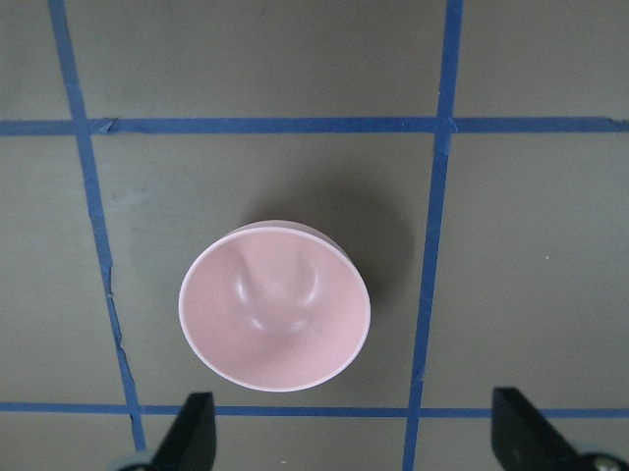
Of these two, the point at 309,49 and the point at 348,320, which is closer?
the point at 309,49

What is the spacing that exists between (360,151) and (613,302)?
0.220 m

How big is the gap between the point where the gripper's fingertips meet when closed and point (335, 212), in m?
0.171

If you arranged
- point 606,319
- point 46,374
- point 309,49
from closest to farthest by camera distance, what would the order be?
point 309,49 → point 606,319 → point 46,374

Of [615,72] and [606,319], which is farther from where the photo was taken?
[606,319]

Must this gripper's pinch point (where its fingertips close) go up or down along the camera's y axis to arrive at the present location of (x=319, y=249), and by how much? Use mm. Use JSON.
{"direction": "up", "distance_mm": 49}

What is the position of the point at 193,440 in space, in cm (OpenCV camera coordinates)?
(-3.2, 5.4, 12.1)

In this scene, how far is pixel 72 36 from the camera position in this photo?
27.4 cm

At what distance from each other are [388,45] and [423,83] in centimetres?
3.1

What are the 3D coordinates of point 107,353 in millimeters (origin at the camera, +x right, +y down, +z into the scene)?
(-166, 93, 363)

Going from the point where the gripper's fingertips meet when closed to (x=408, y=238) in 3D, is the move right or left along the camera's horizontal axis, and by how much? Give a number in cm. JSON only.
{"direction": "right", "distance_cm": 5.3}

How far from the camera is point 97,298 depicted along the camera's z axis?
1.127 feet

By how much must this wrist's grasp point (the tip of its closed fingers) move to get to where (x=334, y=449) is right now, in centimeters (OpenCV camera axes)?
(0.4, 12.8, 23.6)

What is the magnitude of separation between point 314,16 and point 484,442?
35.9 centimetres

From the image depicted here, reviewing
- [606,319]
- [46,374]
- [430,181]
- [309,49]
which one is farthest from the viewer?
[46,374]

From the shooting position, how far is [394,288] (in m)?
0.335

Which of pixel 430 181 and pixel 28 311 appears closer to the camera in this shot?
pixel 430 181

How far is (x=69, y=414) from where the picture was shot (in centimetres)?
38.7

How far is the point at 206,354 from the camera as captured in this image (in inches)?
11.72

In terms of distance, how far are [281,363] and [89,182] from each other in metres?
0.181

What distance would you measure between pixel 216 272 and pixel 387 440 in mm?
214

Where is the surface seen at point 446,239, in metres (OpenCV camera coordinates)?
(0.092, 0.002, 0.319)

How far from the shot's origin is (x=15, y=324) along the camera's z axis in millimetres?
354

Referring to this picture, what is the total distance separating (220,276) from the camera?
0.316m

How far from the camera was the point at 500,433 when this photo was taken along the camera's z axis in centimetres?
13.9

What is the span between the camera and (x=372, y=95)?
28.4cm

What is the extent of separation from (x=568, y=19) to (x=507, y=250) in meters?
0.149
